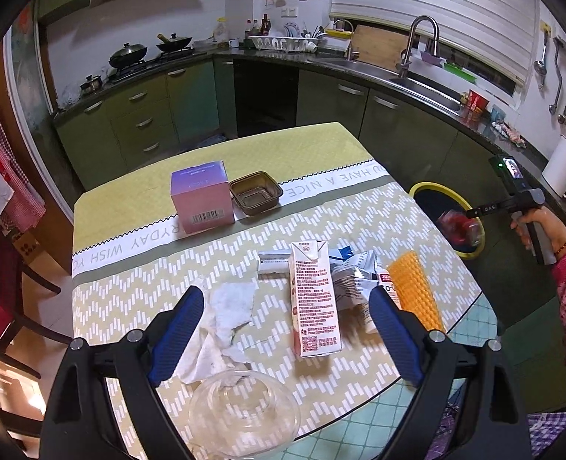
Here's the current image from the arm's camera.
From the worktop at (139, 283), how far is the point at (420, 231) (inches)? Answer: 17.5 inches
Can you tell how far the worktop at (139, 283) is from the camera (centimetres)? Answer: 26.7 centimetres
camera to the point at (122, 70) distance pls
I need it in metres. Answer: 1.086 metres
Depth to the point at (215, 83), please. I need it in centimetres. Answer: 151.9 centimetres
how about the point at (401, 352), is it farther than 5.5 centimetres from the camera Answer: yep
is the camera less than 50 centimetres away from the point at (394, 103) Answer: nope
